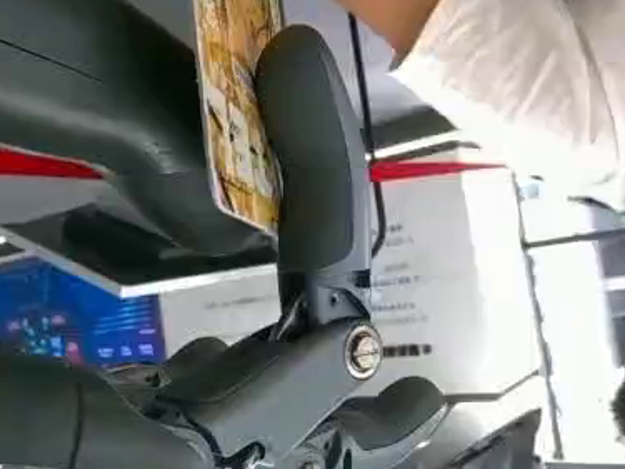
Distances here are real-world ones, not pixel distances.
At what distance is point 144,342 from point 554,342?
12.564ft

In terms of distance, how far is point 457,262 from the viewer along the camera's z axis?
5.631 m

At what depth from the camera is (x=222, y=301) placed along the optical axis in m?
6.692

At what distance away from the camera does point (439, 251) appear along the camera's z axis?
5691 mm

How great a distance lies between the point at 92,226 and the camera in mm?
1189

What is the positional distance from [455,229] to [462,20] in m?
5.111

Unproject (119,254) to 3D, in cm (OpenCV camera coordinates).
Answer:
(-30.0, 3.1, 111.1)

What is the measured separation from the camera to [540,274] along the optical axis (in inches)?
245.89

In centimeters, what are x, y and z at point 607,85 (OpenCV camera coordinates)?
(26.2, -13.2, 64.4)

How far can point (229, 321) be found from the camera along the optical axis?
6.662 m

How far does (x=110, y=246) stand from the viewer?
1131 mm

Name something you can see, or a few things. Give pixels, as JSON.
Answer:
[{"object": "card", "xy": [232, 22]}]

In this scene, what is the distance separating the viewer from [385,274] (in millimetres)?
5913

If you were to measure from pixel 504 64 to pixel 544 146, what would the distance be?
87 millimetres
